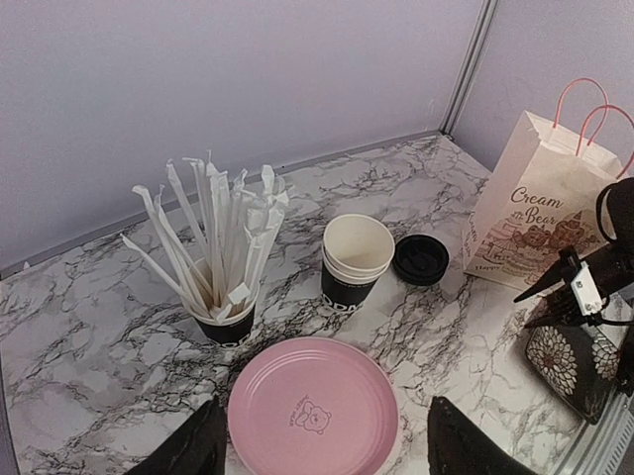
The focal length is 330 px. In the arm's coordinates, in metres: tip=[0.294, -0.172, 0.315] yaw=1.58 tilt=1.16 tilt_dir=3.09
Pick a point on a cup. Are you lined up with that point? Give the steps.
Cup: at (358, 241)
Spot straight below the gripper: (288, 469)
Offset right in the image: about 0.073 m
Offset up in the image: about 0.266 m
Image right, in the arm's axes = (cos(yaw), sin(yaw)) = (cos(1.58), sin(1.58)) = (-0.009, 1.000)
Image up, in the arm's axes = (-sin(yaw), cos(yaw)) = (-1.000, -0.009)
Move = offset right * image right + offset up * image up = 0.073 * (-0.009, 1.000) + 0.266 * (-1.000, -0.009) = (-0.267, 0.071) m
Goal = tip + move = (0.294, -0.172) + (-0.267, 0.071) = (0.027, -0.101) m
Distance to move = sqrt((-0.267)^2 + 0.071^2) = 0.276 m
Lined up (within 0.02 m)? 0.276 >= 0.02, so no
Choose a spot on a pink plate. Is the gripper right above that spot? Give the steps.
Pink plate: at (313, 410)
Spot straight below the gripper: (288, 469)
Offset right in the image: about 0.028 m
Offset up in the image: about 0.074 m
Image right, in the arm's axes = (cos(yaw), sin(yaw)) = (cos(1.58), sin(1.58)) = (-0.009, 1.000)
Image up, in the arm's axes = (-sin(yaw), cos(yaw)) = (-1.000, -0.009)
Move = offset right * image right + offset up * image up = 0.028 * (-0.009, 1.000) + 0.074 * (-1.000, -0.009) = (-0.074, 0.027) m
Goal = tip + move = (0.294, -0.172) + (-0.074, 0.027) = (0.220, -0.145) m
Distance to move = sqrt((-0.074)^2 + 0.027^2) = 0.079 m
Lined up (within 0.02 m)? 0.079 >= 0.02, so no
